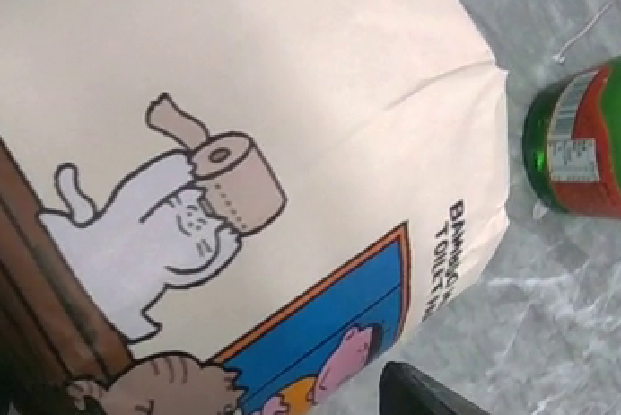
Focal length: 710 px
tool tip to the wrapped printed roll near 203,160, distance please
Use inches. 2.2
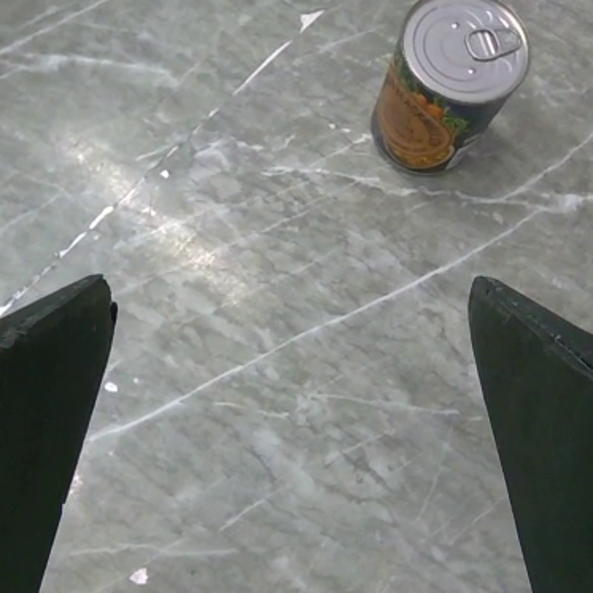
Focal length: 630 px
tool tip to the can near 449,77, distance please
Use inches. 9.0
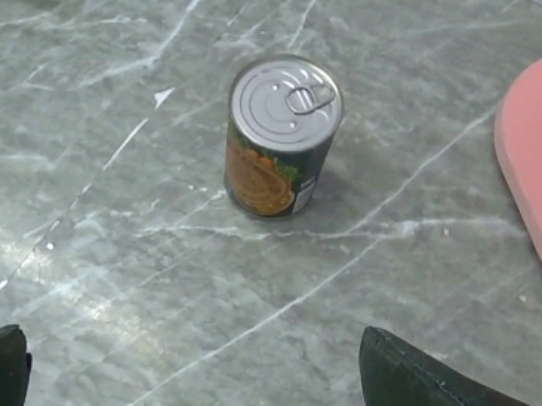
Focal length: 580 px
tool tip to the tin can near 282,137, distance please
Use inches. 9.7
